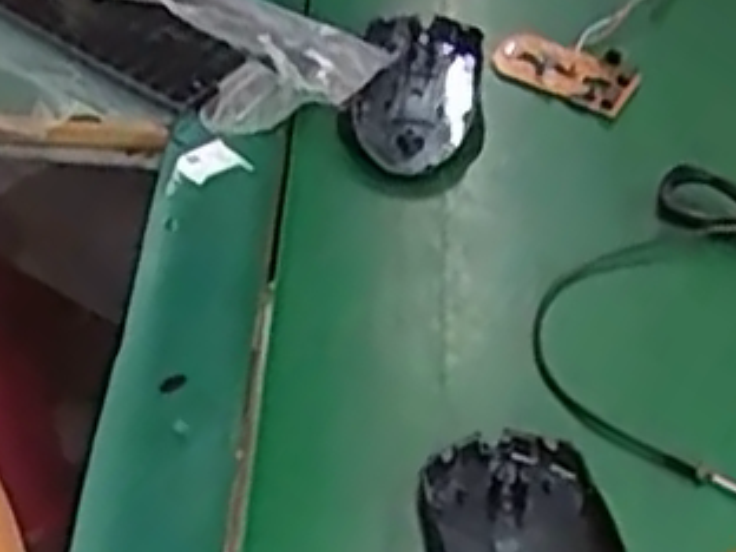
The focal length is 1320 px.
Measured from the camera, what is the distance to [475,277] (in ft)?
1.790

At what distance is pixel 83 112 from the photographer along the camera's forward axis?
60.7cm

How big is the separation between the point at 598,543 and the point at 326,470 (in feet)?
0.337

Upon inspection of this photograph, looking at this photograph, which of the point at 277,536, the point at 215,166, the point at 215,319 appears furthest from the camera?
the point at 215,166

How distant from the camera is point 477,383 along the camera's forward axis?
50.3cm

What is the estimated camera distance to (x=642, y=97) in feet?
2.355

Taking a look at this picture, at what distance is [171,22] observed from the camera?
632 millimetres

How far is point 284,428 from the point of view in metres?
0.501

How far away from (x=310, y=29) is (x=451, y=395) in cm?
21.0

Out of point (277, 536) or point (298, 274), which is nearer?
point (277, 536)

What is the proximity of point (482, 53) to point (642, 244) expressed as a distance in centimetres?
13.8

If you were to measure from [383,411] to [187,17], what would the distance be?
239 millimetres

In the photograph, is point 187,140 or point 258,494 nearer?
point 258,494

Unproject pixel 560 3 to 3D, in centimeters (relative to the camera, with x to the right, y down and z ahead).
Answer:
(12.5, -17.7, 85.4)

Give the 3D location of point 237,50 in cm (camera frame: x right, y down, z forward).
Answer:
(-6.1, -10.5, 61.4)

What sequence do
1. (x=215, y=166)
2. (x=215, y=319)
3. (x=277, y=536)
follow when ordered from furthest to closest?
(x=215, y=166) → (x=215, y=319) → (x=277, y=536)

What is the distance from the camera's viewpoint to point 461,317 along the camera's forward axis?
526 mm

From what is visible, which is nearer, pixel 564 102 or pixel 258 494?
pixel 258 494

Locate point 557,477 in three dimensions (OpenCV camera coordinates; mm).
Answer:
(68, 72, 472)

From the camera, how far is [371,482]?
47.8 cm

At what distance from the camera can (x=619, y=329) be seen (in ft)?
1.802

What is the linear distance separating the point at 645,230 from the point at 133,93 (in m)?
0.242

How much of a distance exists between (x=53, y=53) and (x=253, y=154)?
0.124 meters
